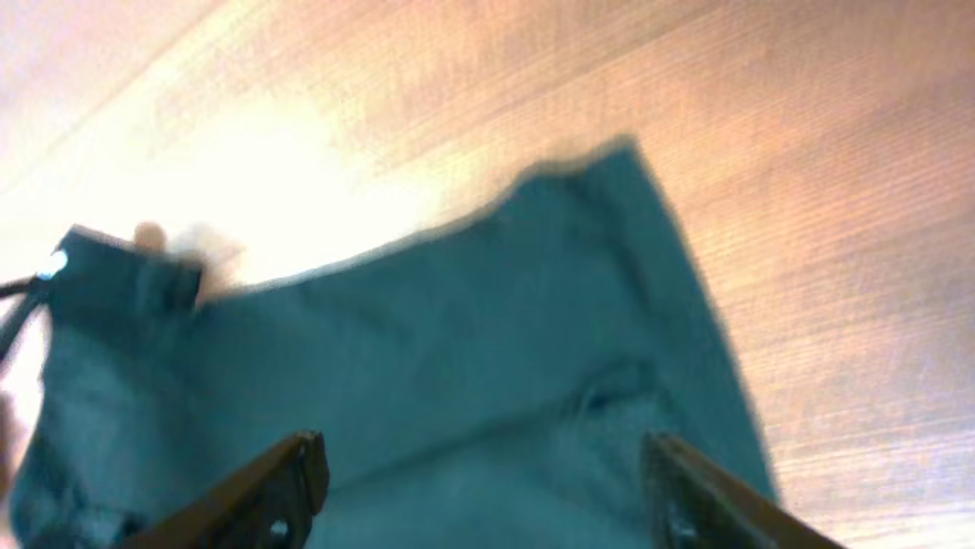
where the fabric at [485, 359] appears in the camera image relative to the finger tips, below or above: Above.
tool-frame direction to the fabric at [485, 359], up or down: Down.
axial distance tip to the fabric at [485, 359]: 170 millimetres.
